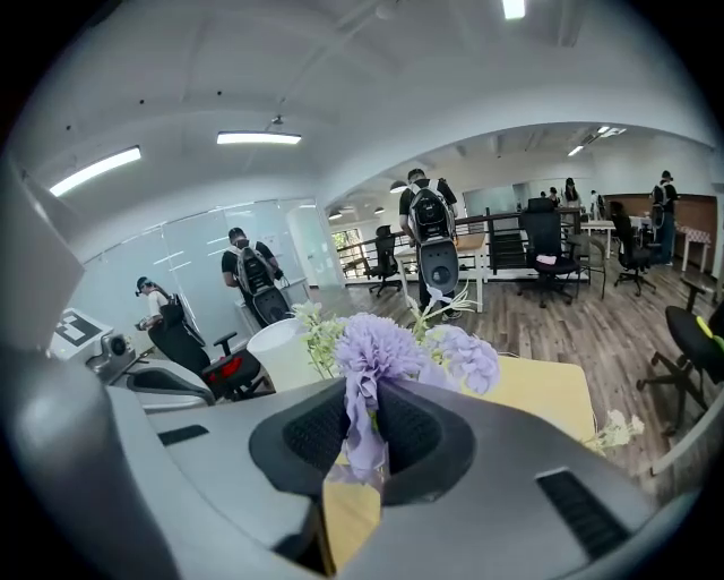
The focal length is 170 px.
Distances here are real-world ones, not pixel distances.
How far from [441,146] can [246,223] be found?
3.713 meters

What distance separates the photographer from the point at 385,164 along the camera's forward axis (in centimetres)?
278.0

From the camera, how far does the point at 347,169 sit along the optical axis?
329.3 centimetres

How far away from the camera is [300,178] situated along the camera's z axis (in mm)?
3506

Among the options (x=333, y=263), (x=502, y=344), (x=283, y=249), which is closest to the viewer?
(x=502, y=344)

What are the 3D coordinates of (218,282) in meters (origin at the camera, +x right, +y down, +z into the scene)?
(-2.597, -0.172, 2.514)

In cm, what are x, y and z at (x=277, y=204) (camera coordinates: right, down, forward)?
(-186.6, -188.2, 321.6)

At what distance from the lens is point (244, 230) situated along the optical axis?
2.793 meters

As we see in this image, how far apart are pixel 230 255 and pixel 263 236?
5.928ft

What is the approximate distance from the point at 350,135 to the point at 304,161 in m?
1.316

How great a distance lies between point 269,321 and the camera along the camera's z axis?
65.81 inches

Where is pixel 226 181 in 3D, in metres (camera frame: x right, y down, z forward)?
(-2.646, -2.119, 2.421)

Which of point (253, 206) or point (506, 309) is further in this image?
point (253, 206)

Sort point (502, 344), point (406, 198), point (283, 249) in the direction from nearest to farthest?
point (502, 344)
point (406, 198)
point (283, 249)

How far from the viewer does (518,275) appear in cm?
209.6

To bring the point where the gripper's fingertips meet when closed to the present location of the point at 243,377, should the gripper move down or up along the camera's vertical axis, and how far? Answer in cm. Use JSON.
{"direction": "down", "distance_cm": 60.3}

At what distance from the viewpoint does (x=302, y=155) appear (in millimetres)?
3410

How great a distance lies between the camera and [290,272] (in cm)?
349.2

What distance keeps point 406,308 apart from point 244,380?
2.089 meters

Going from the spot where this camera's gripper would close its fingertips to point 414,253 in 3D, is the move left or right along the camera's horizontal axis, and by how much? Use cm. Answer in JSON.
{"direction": "right", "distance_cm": 58.6}

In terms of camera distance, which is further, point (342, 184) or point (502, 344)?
point (342, 184)

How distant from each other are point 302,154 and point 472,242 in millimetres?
4254

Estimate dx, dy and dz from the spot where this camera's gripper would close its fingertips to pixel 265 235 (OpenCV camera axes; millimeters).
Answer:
(-1998, -1207, 2978)

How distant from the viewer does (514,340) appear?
47.38 inches

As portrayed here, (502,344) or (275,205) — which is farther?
(275,205)

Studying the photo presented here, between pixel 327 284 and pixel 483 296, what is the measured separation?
3.425 m

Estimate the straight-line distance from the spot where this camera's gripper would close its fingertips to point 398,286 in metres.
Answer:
3.348
